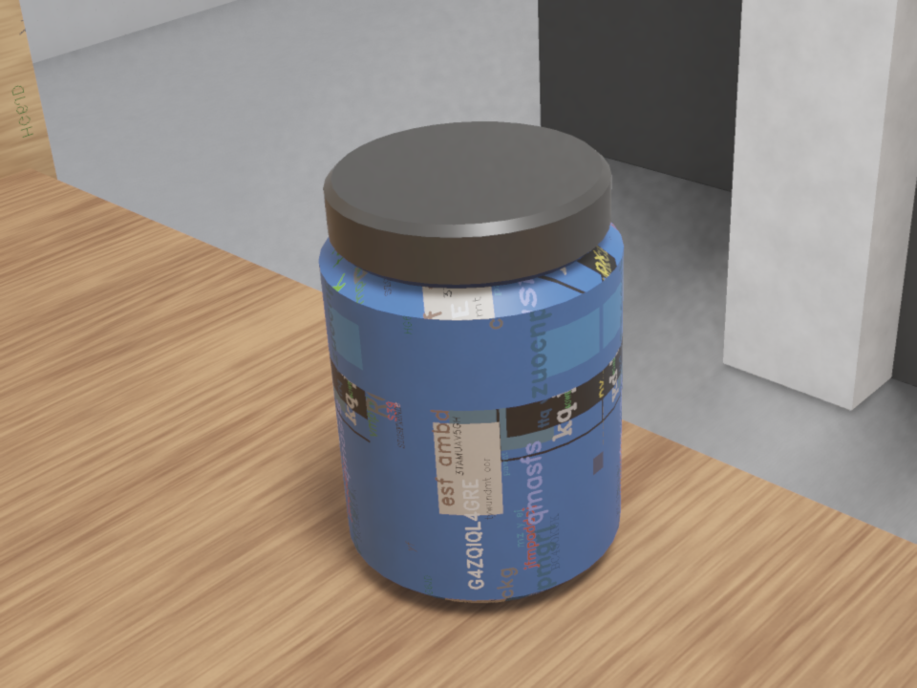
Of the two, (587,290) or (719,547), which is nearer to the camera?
(587,290)

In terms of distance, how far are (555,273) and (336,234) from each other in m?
0.050

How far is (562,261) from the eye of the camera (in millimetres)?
287

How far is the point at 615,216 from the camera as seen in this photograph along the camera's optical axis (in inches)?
90.57

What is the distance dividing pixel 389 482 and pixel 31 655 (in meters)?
0.097

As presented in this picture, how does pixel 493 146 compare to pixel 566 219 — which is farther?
pixel 493 146

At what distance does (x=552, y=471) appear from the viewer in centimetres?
30.7

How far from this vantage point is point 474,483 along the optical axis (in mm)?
304

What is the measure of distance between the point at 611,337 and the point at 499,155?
50 mm

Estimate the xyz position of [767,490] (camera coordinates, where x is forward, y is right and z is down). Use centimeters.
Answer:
(36.3, 8.5, 4.0)

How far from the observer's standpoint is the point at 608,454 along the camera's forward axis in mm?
322

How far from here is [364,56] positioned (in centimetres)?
318.3

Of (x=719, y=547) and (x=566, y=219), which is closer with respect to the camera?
(x=566, y=219)

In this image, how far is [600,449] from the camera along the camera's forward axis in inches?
12.45

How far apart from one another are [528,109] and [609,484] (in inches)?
99.66

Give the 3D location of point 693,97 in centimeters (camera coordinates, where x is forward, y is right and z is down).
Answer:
(233.8, 41.4, -43.4)

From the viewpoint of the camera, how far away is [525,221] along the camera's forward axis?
0.279 metres
